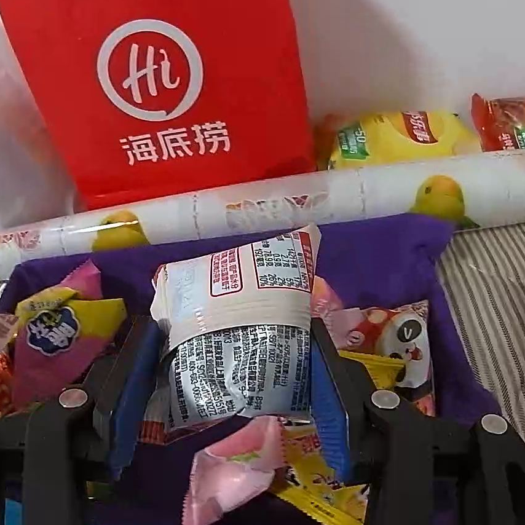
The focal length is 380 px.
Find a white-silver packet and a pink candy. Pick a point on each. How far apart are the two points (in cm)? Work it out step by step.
White-silver packet: pixel (240, 340), depth ≈ 10.2 cm
Pink candy: pixel (233, 469), depth ≈ 13.5 cm
Offset across the image ≈ 7.0 cm
Depth offset = 13.5 - 10.2 = 3.3 cm
Total distance = √(offset across the image² + depth offset²) = √(7.0² + 3.3²) = 7.7 cm
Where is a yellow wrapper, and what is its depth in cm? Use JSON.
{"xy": [319, 488], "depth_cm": 12.1}
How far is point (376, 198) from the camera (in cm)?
25.6
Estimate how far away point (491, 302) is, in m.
0.220
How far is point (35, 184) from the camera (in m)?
0.346
